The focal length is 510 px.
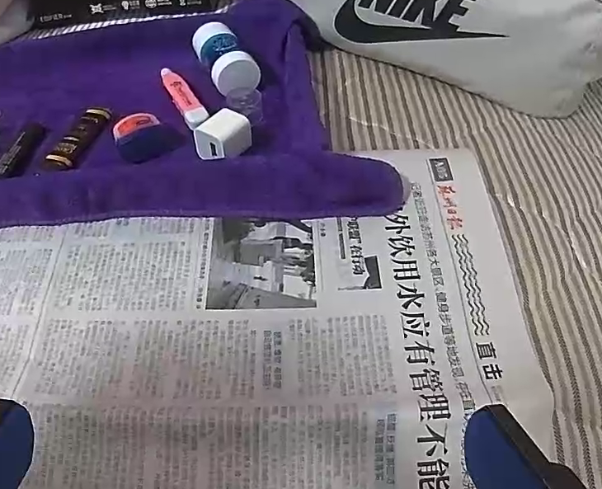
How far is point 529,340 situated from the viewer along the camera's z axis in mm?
257

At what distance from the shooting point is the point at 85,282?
0.280 metres

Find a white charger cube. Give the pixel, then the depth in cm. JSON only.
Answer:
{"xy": [221, 132], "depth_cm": 31.8}

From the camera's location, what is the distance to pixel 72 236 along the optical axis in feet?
0.991

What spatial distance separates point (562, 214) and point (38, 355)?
0.344 m

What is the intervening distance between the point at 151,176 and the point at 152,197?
16 mm

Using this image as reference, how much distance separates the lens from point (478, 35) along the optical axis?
1.174 feet

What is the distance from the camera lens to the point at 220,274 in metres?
0.286

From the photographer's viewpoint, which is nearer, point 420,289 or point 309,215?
point 420,289

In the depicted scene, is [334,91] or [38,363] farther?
[334,91]

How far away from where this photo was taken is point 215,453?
213mm

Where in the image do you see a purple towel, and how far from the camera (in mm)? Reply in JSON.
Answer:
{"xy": [91, 195], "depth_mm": 290}

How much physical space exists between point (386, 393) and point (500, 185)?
7.12 inches

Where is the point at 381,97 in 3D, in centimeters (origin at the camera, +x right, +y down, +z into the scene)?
(6.7, -11.9, 39.9)

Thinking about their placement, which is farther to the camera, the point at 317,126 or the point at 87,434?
the point at 317,126

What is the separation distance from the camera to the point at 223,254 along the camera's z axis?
295mm

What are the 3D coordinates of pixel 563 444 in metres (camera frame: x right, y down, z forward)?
(0.136, 0.099, 0.219)

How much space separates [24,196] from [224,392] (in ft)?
0.585

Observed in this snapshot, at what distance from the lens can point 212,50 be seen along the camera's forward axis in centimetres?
37.7
